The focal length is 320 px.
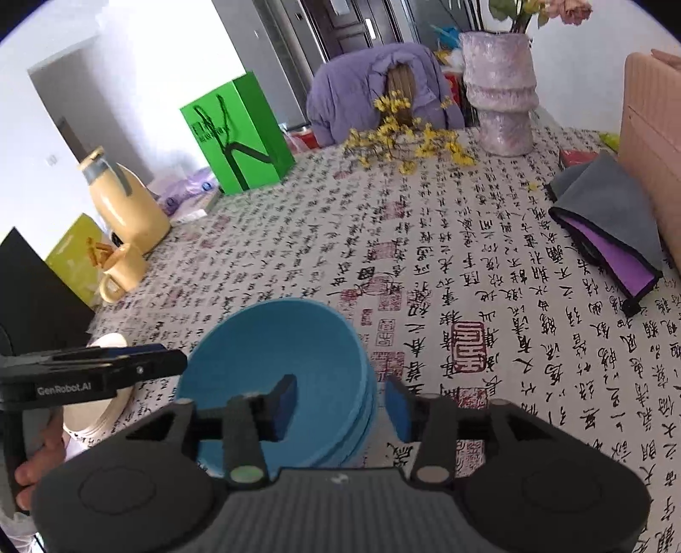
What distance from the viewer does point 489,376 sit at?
0.877ft

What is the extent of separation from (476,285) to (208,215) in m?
0.633

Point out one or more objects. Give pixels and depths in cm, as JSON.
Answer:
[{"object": "tablecloth", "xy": [468, 264], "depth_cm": 35.7}]

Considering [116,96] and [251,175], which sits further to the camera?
[116,96]

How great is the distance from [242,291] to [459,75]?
1.775 metres

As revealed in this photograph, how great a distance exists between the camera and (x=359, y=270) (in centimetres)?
41.0

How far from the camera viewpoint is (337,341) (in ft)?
0.806

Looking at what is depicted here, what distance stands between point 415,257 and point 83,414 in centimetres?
63.3

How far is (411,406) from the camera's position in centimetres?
9.5

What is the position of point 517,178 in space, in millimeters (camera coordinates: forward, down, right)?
(434, -211, 287)

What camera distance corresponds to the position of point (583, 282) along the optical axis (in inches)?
11.13

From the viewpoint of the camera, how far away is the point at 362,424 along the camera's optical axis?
187 mm

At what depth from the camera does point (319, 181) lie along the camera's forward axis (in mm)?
617

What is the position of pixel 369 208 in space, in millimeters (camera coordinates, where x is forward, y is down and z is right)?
(493, -159, 44)

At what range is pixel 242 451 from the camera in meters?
0.064

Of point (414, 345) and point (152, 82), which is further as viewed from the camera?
point (152, 82)

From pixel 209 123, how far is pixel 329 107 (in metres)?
0.671

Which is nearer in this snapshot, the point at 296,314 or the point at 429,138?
the point at 296,314
